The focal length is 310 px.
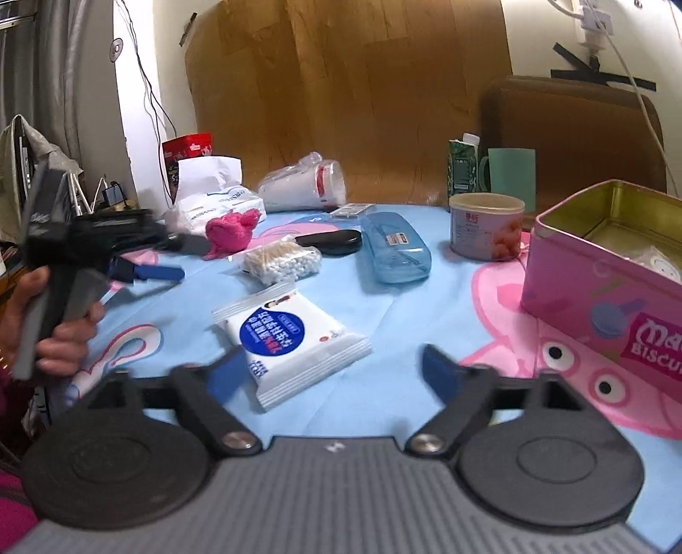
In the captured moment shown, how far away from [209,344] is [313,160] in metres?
0.482

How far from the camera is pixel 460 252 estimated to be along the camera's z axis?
12.39 inches

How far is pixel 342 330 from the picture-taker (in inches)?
8.21

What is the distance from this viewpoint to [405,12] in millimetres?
413

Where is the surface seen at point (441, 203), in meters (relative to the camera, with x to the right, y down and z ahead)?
(0.197, -0.127, 0.541)

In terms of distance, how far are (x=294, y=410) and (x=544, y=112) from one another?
54.9 cm

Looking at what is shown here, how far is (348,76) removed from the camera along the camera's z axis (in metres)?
0.530

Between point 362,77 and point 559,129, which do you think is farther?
point 362,77

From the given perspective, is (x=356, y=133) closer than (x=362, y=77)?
No

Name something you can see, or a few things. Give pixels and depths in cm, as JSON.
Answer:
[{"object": "tissue pack", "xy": [218, 200], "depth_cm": 49.5}, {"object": "blue case", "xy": [394, 247], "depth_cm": 27.2}, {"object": "green carton", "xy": [463, 166], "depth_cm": 45.7}, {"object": "round can", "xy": [486, 226], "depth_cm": 28.4}, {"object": "red box", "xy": [188, 149], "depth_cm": 58.2}, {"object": "pink plush", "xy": [232, 232], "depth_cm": 39.1}]

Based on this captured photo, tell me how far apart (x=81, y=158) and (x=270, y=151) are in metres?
0.812

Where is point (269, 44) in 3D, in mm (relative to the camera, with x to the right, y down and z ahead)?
(-139, -507, 557)

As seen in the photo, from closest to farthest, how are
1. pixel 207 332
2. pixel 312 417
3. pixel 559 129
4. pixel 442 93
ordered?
1. pixel 312 417
2. pixel 207 332
3. pixel 559 129
4. pixel 442 93

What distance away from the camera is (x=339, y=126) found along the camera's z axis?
593mm

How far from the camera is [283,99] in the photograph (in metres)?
0.615

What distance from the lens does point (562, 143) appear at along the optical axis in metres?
0.389

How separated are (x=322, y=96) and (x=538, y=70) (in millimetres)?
423

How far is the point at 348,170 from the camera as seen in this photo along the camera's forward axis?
0.630 m
